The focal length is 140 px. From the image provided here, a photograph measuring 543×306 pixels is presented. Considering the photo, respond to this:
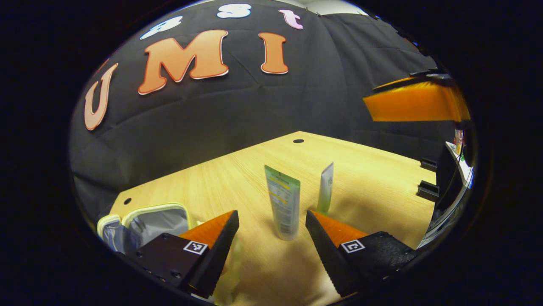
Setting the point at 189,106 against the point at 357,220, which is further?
the point at 189,106

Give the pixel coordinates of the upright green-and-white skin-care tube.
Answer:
(283, 202)

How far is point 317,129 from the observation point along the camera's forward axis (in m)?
0.884

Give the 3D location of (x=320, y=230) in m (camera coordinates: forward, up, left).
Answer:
(0.095, -0.073, -0.043)

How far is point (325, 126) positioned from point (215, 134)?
0.709 metres

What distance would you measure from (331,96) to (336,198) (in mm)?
796

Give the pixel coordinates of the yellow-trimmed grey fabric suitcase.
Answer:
[144,221]

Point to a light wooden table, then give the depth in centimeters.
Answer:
(221, 183), 39.4 centimeters

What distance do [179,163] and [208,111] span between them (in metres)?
0.292

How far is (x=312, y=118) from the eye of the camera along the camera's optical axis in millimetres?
832

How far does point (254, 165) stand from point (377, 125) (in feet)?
2.480

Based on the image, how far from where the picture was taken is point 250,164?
481 millimetres

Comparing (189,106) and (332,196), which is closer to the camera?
(332,196)

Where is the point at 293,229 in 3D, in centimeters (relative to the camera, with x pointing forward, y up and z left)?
(17.4, -12.6, -3.5)

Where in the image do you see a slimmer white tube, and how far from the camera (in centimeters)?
(326, 188), 19.5 centimeters

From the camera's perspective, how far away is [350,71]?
0.595m

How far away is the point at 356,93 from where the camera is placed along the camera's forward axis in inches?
25.50

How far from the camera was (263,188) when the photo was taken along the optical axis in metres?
0.340

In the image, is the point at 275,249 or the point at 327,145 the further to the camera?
the point at 327,145

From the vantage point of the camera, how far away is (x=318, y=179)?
0.343 metres

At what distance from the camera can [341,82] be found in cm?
73.4
